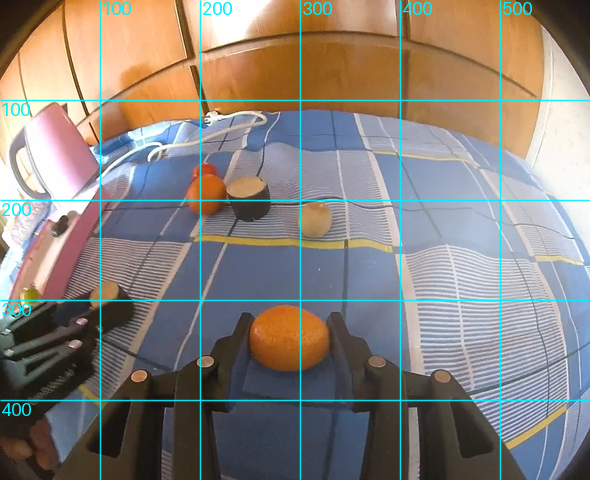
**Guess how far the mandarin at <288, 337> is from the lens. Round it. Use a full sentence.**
Relative to the camera, the mandarin at <288, 337> sits at a depth of 9 cm.

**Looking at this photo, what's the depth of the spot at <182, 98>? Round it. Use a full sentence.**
The z-distance from the camera to the spot at <182, 98> is 35 cm.

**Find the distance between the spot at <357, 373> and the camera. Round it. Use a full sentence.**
The spot at <357, 373> is at a depth of 7 cm.

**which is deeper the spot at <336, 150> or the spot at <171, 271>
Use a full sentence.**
Depth comparison of the spot at <336, 150> and the spot at <171, 271>: the farther is the spot at <336, 150>.

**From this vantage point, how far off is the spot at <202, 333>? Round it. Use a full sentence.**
The spot at <202, 333> has a depth from the camera of 13 cm.

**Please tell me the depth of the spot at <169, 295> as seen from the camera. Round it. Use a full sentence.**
The distance from the camera to the spot at <169, 295> is 15 cm.

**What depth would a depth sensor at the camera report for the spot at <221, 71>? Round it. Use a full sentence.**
The spot at <221, 71> is at a depth of 30 cm.

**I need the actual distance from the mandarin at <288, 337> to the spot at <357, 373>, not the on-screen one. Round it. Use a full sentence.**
The estimated distance from the spot at <357, 373> to the mandarin at <288, 337> is 3 cm.

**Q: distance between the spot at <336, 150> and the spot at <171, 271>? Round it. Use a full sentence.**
A straight line from the spot at <336, 150> to the spot at <171, 271> would be 22 cm long.

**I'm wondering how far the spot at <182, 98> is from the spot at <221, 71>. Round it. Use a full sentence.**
The vector from the spot at <221, 71> to the spot at <182, 98> has a length of 11 cm.

